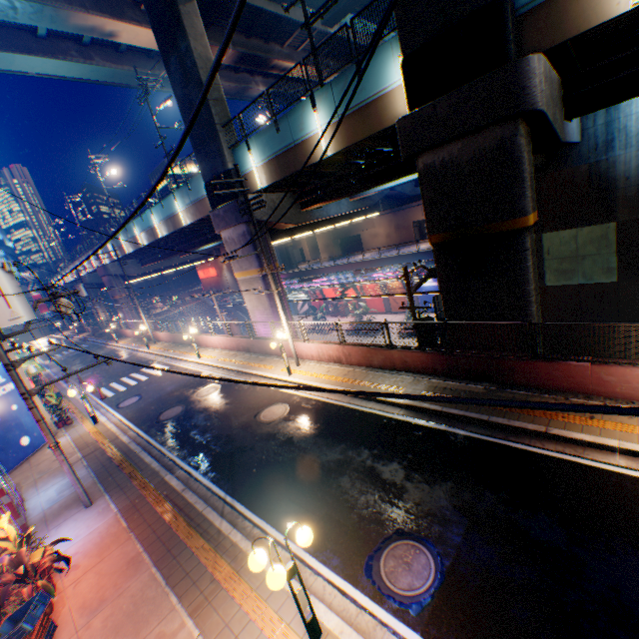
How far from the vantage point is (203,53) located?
17125 millimetres

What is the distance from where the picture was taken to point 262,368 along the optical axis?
17.8 m

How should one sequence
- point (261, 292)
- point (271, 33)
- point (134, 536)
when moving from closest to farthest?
point (134, 536) < point (261, 292) < point (271, 33)

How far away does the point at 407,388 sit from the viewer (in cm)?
1193

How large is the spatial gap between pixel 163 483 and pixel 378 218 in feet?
188

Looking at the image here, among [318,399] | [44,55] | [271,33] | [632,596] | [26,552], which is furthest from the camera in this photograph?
[271,33]

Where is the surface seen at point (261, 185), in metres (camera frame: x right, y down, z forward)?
(-3.25, -7.47, 17.78)

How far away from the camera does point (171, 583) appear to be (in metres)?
7.03

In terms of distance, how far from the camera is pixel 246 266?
20406mm

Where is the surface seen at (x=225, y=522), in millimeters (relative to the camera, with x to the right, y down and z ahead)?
(-2432, 5237, 8234)

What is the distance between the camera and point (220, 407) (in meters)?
15.0

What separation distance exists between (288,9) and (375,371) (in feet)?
52.1

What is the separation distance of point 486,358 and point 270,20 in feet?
114

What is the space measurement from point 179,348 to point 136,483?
695 inches

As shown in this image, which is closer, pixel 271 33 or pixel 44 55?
pixel 44 55

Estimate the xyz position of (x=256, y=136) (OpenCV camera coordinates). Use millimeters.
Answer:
(-3318, -9587, 16719)

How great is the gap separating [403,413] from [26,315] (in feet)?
37.7

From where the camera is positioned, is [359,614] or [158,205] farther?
[158,205]

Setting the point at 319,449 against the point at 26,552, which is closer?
the point at 26,552

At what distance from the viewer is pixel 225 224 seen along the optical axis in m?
20.1

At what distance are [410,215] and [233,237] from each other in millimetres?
43384

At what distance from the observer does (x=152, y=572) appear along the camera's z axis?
292 inches

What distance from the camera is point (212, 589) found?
21.9 ft
